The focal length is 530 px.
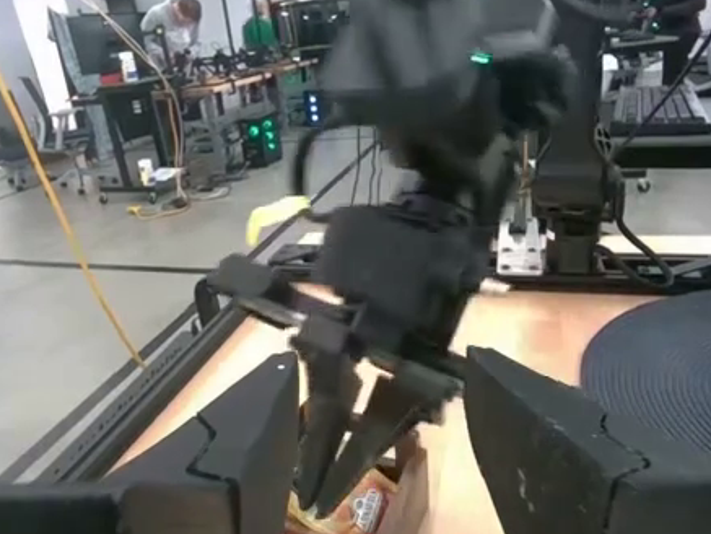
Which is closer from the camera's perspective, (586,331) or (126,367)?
(586,331)

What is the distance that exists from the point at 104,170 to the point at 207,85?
136.1 centimetres

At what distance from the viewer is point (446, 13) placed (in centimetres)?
20.7

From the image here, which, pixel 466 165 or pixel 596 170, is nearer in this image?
pixel 466 165

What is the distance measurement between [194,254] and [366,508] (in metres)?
3.00

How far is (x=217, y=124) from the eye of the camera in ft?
14.90

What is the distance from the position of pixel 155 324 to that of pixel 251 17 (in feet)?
11.59

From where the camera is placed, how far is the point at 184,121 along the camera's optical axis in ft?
14.94

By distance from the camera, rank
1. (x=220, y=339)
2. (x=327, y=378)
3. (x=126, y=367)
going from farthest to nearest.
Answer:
(x=126, y=367)
(x=220, y=339)
(x=327, y=378)

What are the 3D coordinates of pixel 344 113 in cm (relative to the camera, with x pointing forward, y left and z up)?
(21.6, 0.5, 6.3)

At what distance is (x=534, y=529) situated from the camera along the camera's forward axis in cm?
7.7

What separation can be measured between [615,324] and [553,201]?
0.14m

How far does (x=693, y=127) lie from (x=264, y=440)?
1071 mm

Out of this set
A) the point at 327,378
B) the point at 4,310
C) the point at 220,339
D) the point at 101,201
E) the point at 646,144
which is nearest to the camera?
the point at 327,378

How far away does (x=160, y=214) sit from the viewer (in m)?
3.93

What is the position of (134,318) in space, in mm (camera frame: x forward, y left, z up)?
(2426, 1045, -242)

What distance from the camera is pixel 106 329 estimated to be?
2347mm

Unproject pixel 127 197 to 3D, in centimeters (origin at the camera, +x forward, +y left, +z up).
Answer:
(447.7, 198.5, 60.1)

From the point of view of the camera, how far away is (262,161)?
4.99 meters

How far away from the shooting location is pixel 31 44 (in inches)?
188.13

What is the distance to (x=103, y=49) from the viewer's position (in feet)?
12.82

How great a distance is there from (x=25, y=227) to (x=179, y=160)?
1307 mm

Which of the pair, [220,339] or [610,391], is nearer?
[610,391]
